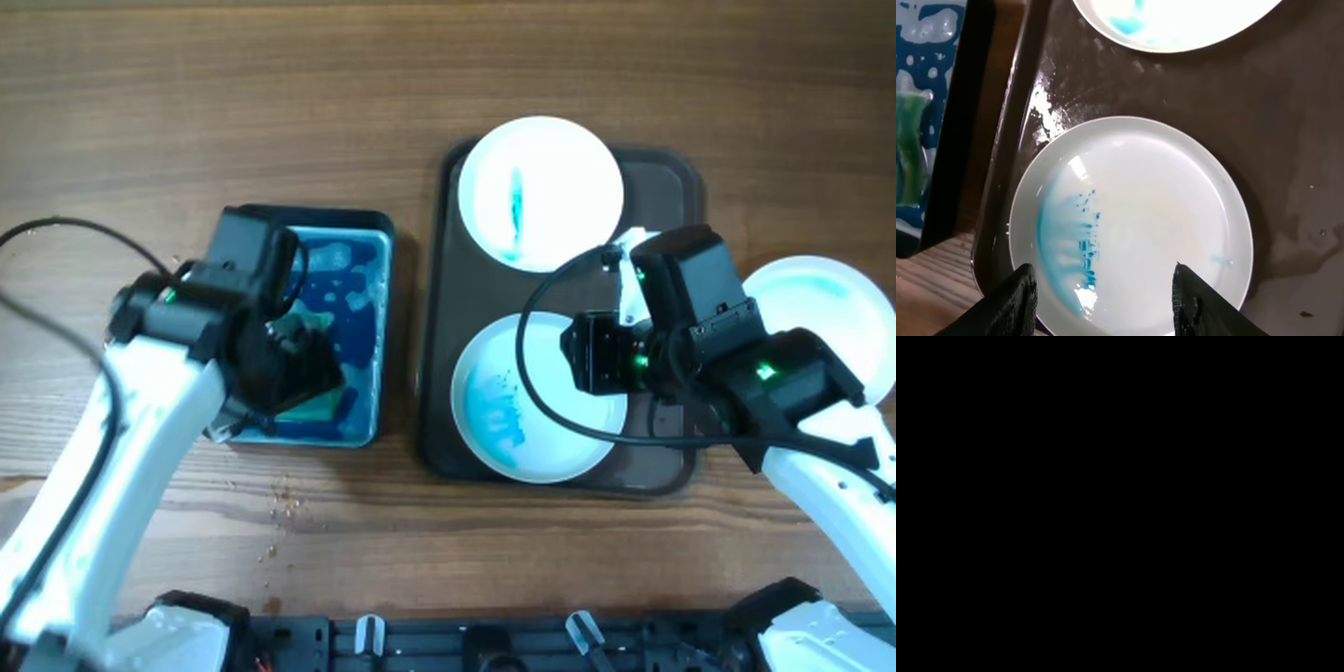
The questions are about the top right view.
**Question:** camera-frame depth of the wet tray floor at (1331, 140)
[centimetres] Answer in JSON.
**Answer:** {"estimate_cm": 20.7}

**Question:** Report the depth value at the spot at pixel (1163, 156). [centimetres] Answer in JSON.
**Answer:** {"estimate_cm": 23.4}

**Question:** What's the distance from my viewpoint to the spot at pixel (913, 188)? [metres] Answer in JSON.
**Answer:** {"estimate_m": 0.286}

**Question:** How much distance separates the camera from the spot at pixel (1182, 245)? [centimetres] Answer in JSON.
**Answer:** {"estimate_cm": 22.9}

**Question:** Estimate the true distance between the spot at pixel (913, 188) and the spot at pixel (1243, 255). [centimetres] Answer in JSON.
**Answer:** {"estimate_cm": 30.1}

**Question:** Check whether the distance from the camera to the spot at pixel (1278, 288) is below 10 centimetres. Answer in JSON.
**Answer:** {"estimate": false}

